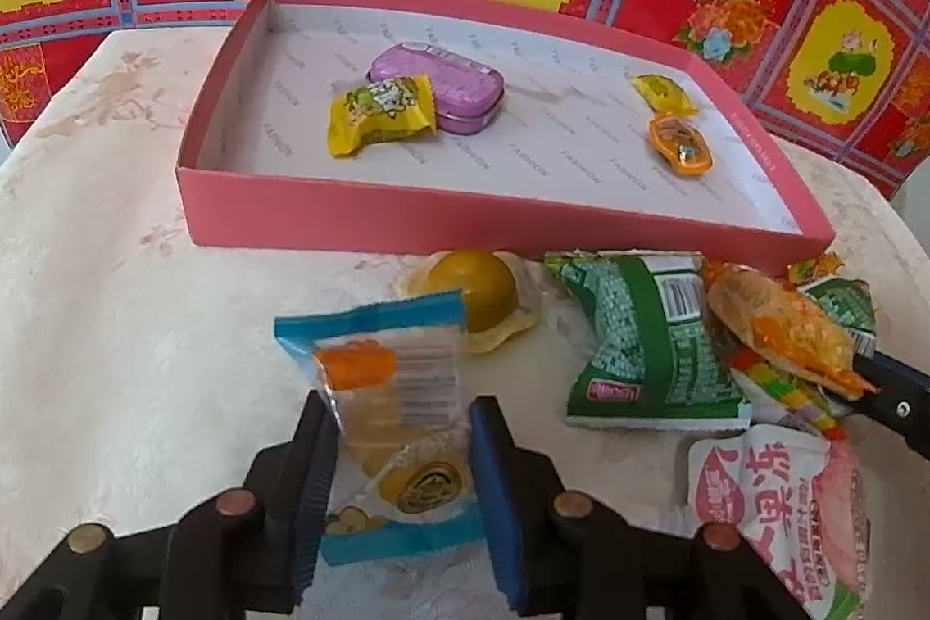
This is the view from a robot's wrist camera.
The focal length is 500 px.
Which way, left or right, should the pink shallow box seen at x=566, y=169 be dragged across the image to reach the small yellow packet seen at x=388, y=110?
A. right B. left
B
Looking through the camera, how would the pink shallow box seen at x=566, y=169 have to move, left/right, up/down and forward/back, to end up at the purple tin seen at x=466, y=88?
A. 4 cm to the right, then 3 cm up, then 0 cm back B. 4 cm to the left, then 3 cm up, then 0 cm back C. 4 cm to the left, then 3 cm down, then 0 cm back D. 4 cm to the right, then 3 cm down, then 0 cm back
B
